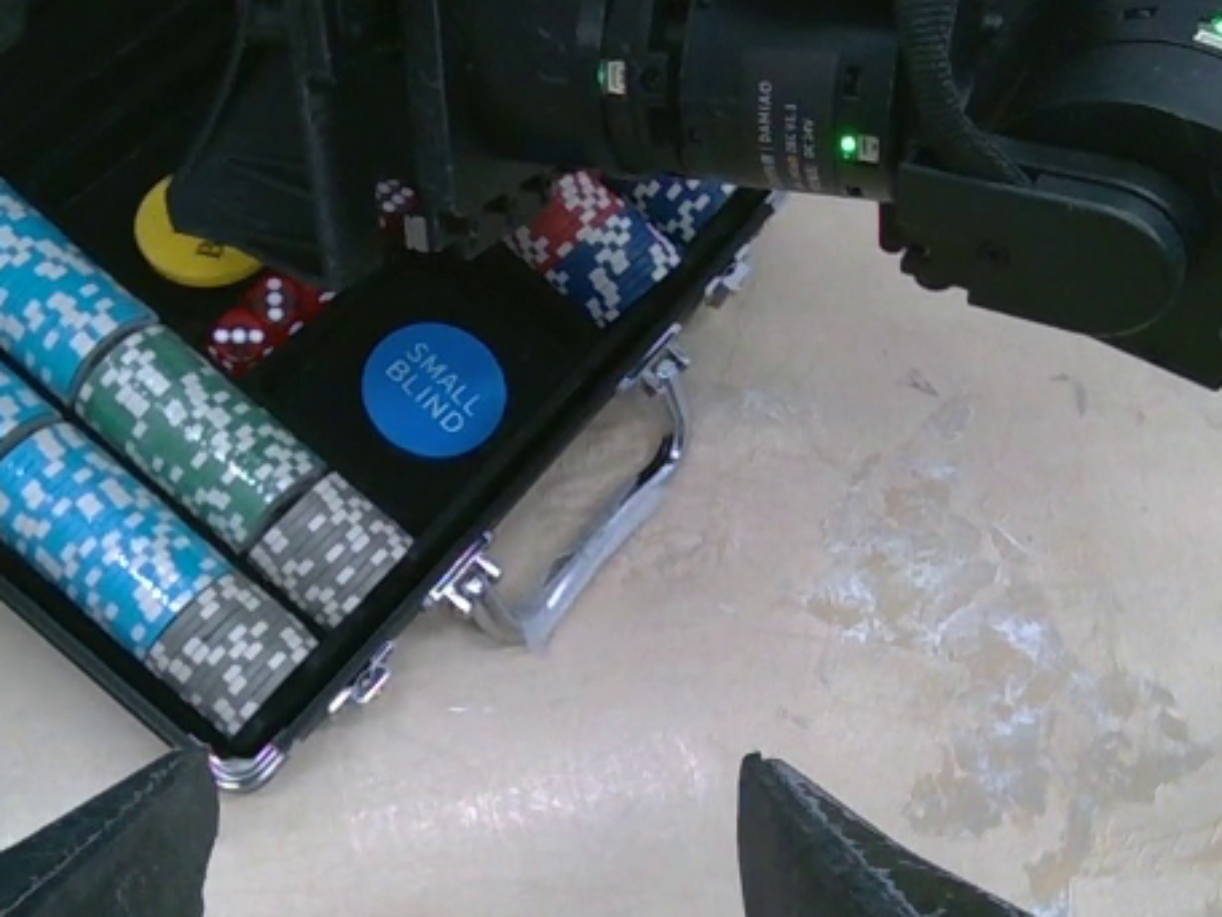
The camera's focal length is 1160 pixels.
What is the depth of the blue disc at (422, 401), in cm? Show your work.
True size ≈ 4.8 cm
Opposite edges: (387, 438), (481, 343)
Size in pixels = √((481 − 387)² + (438 − 343)²) = 134 px
Distance = focal length × true size / size in pixels = 1160 × 4.8 / 134 = 41.6 cm
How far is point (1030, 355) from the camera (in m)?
0.472
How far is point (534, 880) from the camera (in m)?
0.378
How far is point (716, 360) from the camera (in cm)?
44.1
